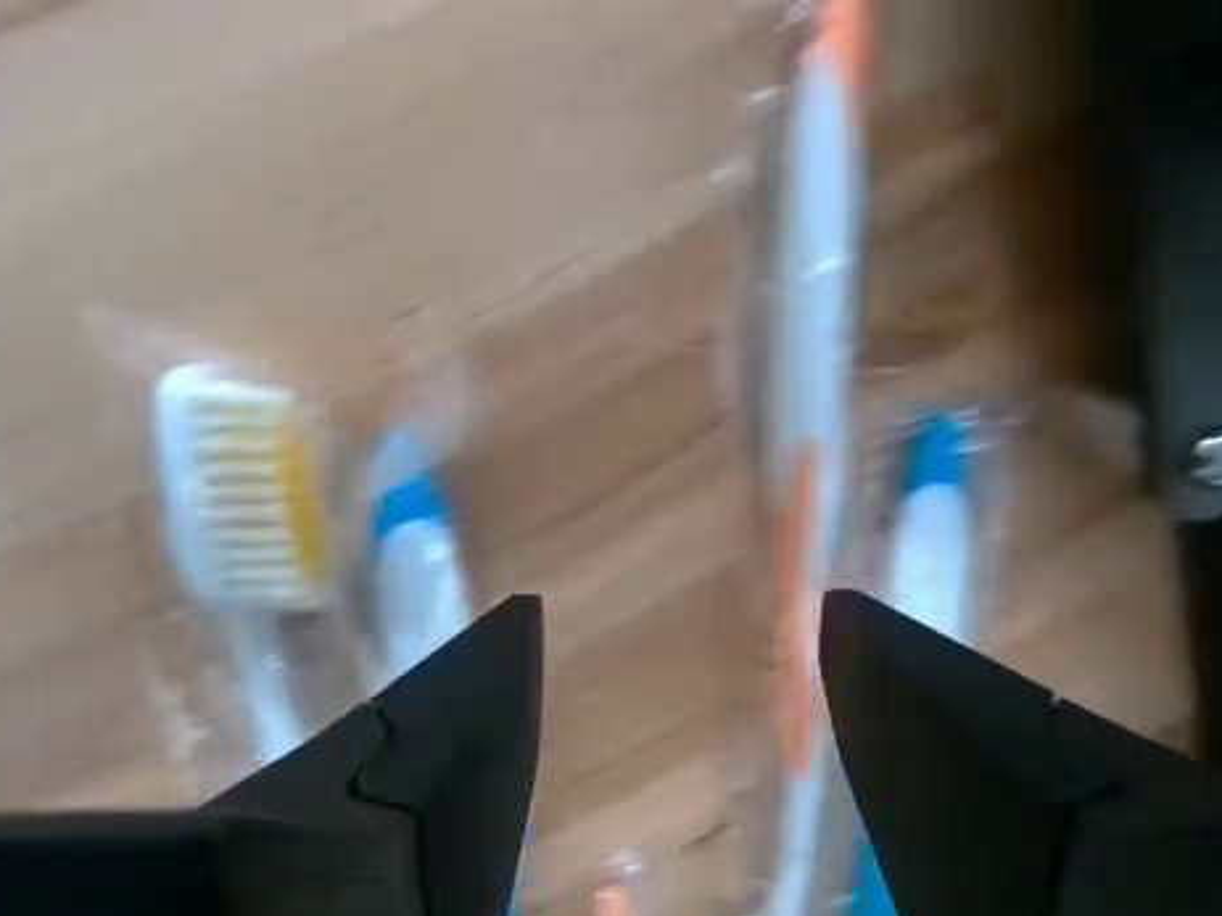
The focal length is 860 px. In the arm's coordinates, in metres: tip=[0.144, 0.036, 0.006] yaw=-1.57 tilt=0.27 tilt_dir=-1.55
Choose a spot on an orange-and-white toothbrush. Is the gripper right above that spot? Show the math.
Orange-and-white toothbrush: at (811, 397)
Going straight down, the gripper lands at: (639, 542)
Offset right in the picture ≈ 0.027 m
Offset up in the picture ≈ 0.022 m
Picture right, in the arm's axes = (cos(yaw), sin(yaw)) = (cos(-1.57), sin(-1.57)) = (0.001, -1.000)
Picture up, in the arm's axes = (-sin(yaw), cos(yaw)) = (1.000, 0.001)
Move = offset right * picture right + offset up * picture up = 0.027 * (0.001, -1.000) + 0.022 * (1.000, 0.001) = (0.022, -0.027) m
Goal = tip + move = (0.144, 0.036) + (0.022, -0.027) = (0.166, 0.009) m
Length of the move = sqrt(0.022^2 + (-0.027)^2) = 0.035 m
Lined up (within 0.02 m)? 0.035 >= 0.02, so no
